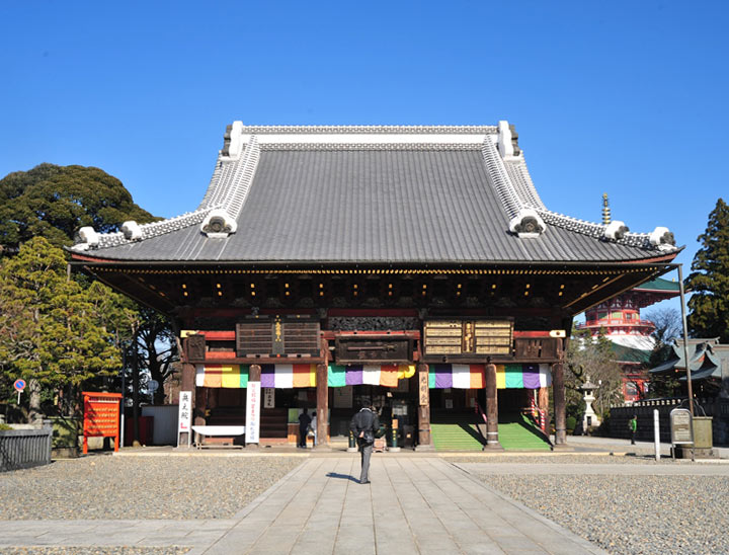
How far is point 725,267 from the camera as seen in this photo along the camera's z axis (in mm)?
40125

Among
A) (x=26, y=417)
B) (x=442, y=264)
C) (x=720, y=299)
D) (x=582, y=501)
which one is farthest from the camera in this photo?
(x=720, y=299)

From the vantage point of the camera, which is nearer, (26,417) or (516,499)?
(516,499)

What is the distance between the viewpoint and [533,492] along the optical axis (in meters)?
11.6

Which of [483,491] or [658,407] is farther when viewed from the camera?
[658,407]

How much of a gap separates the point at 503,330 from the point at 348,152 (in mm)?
12643

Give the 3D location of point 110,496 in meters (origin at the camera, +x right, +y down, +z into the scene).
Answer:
(-4.70, 4.06, 11.16)

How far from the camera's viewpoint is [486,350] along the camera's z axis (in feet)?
72.4

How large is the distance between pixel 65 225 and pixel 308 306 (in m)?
22.5

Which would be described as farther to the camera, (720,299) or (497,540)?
(720,299)

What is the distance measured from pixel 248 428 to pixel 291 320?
165 inches

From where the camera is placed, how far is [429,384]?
72.9 ft

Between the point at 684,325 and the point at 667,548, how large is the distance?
48.6 feet

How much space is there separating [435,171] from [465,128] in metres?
3.75

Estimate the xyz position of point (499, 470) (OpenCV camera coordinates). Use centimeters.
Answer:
(351, 502, 1566)

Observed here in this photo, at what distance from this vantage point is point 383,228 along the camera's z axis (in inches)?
911

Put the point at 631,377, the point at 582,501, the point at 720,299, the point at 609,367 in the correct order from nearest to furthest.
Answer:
the point at 582,501 → the point at 720,299 → the point at 609,367 → the point at 631,377

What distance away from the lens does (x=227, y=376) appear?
2234cm

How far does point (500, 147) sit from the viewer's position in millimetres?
29375

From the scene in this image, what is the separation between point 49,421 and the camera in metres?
18.5

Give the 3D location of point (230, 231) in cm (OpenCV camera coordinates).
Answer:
(-503, -173, 2258)

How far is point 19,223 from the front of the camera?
3628 cm

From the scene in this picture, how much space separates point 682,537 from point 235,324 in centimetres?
1721
